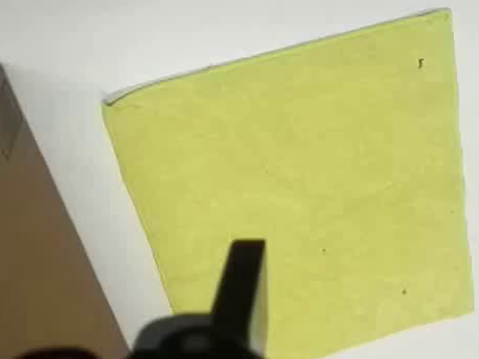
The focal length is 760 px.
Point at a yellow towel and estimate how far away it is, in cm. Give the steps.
Pixel: (287, 147)
Opposite edges: (150, 243), (460, 162)
Size in pixels = √((460 − 150)² + (243 − 162)²) = 320 px
Actual size ≈ 30.9 cm
Depth = focal length × actual size ÷ size in pixels = 760 × 30.9 ÷ 320 = 73.4 cm
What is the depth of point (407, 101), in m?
0.707
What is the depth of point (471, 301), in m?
0.845
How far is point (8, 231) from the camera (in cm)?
52.6
